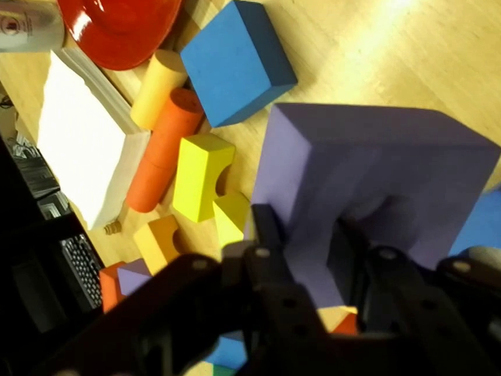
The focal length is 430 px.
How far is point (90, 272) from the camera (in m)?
1.095
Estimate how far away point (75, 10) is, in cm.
52.0
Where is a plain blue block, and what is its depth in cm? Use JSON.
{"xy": [229, 66], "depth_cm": 34.8}
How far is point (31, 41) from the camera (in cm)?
53.5
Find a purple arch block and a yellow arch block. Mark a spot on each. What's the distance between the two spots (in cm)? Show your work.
Purple arch block: at (392, 132), depth ≈ 15.0 cm
Yellow arch block: at (197, 179), depth ≈ 40.1 cm
Difference in the image plane ≈ 8.5 cm
Depth difference = 40.1 - 15.0 = 25.1 cm
Total distance = √(difference in the image plane² + depth difference²) = √(8.5² + 25.1²) = 26.5 cm
